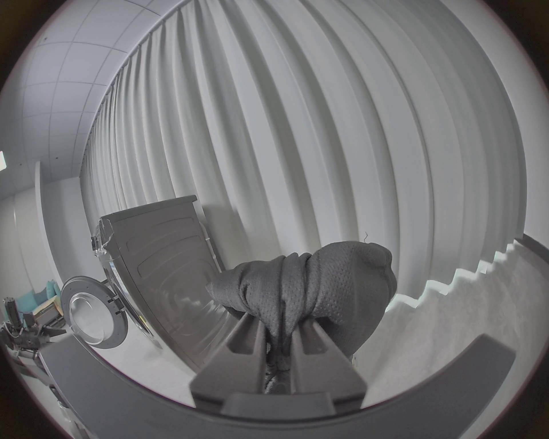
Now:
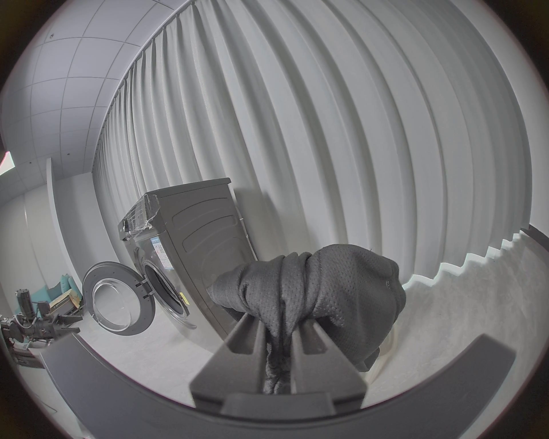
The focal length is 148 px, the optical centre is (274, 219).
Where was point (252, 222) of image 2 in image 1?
[222, 240]
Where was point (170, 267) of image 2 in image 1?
[126, 292]
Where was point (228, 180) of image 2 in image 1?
[194, 198]
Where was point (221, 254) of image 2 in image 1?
[182, 277]
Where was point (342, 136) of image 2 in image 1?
[314, 150]
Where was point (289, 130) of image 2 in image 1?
[259, 143]
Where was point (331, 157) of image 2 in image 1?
[303, 173]
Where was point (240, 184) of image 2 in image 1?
[210, 200]
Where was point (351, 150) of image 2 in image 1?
[323, 165]
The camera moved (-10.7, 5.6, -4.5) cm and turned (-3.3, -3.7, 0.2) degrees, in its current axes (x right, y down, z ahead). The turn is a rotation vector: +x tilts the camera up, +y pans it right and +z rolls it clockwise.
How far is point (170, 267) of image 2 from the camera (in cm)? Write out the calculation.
In image 1: (126, 292)
Lens distortion: too large to triangulate
Estimated depth ≈ 39.0 cm
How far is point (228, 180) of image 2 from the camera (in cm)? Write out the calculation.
In image 1: (194, 198)
Lens distortion: too large to triangulate
Estimated depth ≈ 69.1 cm
